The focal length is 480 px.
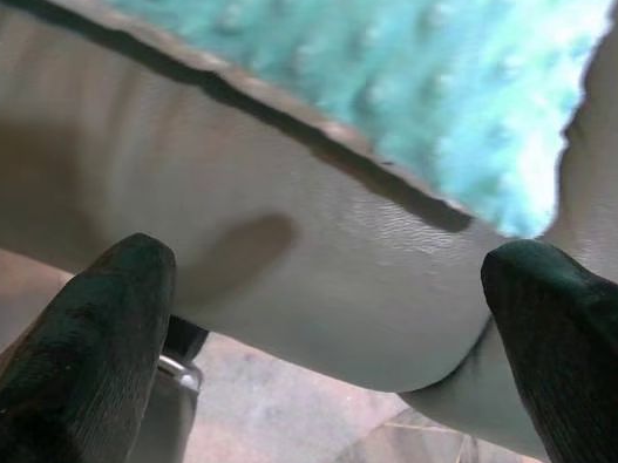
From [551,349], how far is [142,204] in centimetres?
18.1

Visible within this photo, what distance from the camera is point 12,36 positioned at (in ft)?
0.649

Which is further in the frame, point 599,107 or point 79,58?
point 599,107

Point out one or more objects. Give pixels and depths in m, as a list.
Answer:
- blue pillow [408, 54]: 0.141 m

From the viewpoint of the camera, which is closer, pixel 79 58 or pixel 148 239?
pixel 148 239

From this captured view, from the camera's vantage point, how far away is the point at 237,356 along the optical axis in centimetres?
65.4

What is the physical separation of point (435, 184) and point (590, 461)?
4.46 inches

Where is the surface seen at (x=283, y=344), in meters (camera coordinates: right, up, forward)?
(-0.014, -0.061, 0.257)

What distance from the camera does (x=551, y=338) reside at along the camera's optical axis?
3.10 inches

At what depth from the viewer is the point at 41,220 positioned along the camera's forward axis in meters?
0.225

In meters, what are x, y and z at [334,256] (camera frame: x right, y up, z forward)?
(0.012, -0.012, 0.222)

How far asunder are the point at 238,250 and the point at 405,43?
120mm

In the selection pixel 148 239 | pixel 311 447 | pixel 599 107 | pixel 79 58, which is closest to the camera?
pixel 148 239

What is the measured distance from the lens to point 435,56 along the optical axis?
141 millimetres

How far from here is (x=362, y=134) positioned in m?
0.165

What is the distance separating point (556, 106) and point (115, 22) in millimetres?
153

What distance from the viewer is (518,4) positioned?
140 millimetres

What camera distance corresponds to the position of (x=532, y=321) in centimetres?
8.5
